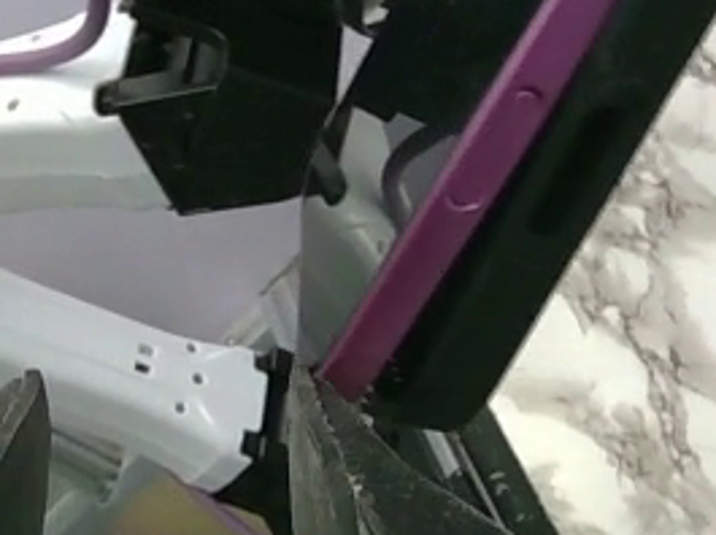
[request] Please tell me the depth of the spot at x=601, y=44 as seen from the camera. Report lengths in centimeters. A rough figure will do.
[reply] 12 cm
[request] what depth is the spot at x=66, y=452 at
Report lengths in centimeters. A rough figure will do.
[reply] 87 cm
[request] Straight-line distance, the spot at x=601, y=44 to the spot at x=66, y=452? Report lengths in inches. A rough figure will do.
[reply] 32 in
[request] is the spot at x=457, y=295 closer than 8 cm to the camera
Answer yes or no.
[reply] no
